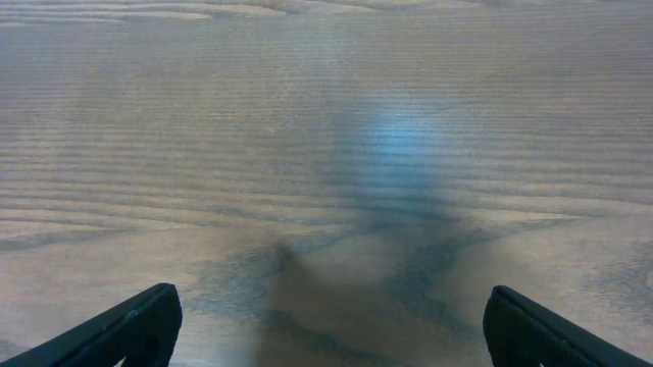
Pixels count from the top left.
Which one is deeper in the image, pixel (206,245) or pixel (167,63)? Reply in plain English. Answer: pixel (167,63)
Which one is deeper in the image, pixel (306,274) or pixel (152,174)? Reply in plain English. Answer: pixel (152,174)
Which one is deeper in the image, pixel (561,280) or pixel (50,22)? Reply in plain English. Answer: pixel (50,22)
